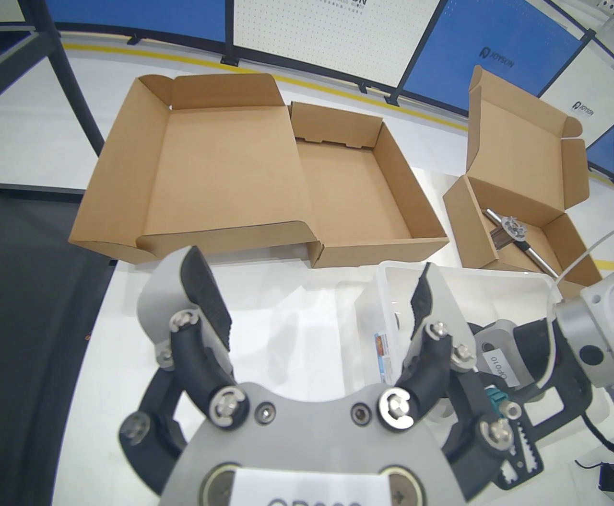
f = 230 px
Distance of the spot at (234, 12) relative to the spot at (356, 233) (metres)?
2.105 m.
Distance of the spot at (156, 37) relative to the spot at (312, 180) (metres)?
2.251 m.
Distance of the spot at (73, 124) relative to the spot at (361, 251) (metres)?
1.729 m.
